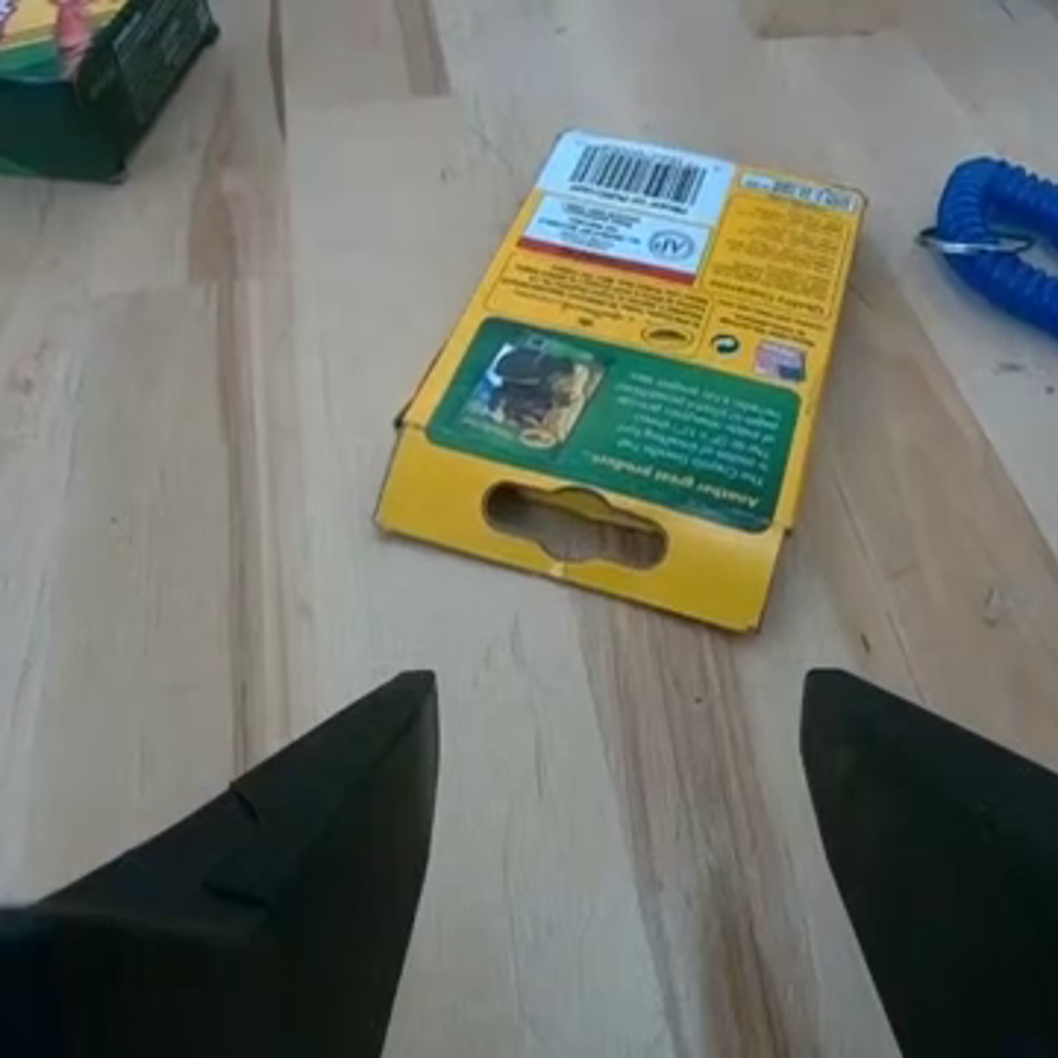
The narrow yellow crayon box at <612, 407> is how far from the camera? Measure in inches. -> 6.8 inches
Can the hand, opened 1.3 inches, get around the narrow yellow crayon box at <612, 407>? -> no
